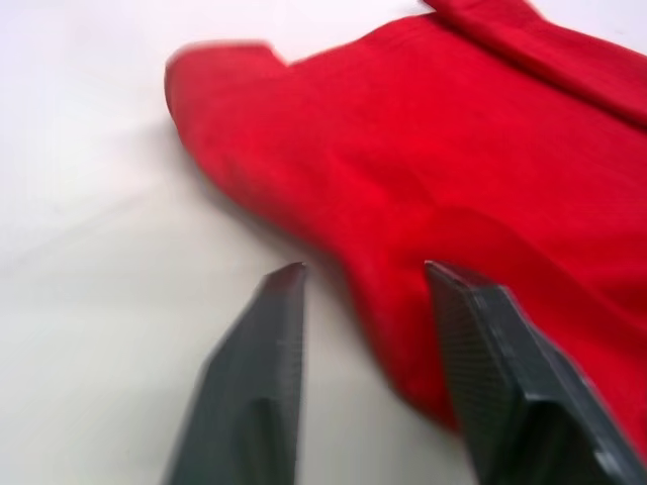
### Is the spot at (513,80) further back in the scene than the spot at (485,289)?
yes

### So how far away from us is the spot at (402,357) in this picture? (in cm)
9.0

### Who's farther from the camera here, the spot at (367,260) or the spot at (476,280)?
spot at (367,260)

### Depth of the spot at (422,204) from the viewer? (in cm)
11.8

